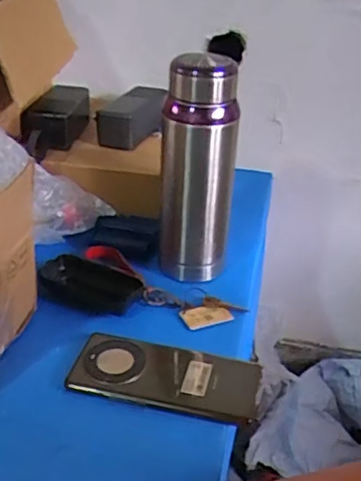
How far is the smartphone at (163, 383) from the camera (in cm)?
52.4
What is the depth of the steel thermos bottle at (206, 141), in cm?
62.0
